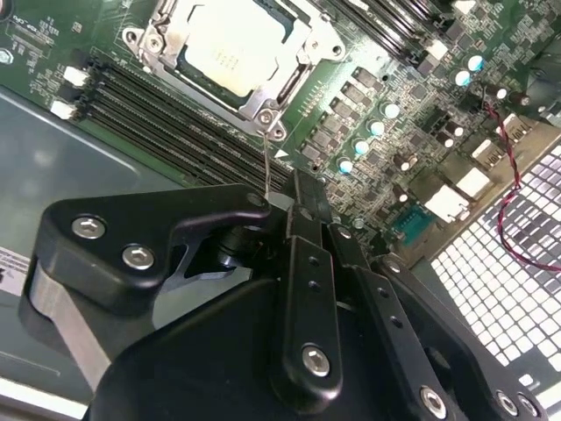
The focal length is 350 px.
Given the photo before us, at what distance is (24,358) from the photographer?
0.309ft

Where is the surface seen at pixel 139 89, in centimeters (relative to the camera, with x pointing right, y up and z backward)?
(-7.8, 6.7, -19.4)

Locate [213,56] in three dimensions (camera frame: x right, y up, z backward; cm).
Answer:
(-3.5, 8.1, -18.3)

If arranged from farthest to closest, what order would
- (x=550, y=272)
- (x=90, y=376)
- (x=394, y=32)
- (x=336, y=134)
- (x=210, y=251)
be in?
(x=336, y=134), (x=394, y=32), (x=550, y=272), (x=210, y=251), (x=90, y=376)

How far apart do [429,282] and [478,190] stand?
0.062m

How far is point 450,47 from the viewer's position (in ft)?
0.625

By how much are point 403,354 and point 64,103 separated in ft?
0.657

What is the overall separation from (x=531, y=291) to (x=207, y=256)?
0.146 meters

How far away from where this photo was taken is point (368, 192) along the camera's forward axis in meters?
0.234

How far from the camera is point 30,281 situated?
2.89 inches

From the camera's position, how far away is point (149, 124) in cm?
20.4

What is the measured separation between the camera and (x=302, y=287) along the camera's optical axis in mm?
81

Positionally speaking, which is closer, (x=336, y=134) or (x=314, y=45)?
(x=314, y=45)

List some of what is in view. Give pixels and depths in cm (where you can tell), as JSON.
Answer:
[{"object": "thin wire lever", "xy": [266, 162]}, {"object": "cpu", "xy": [223, 47], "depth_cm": 18.1}]

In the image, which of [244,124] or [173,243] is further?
[244,124]

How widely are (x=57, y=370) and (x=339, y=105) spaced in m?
0.175

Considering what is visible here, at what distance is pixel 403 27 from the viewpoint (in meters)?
0.183

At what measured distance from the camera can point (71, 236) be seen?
67 millimetres
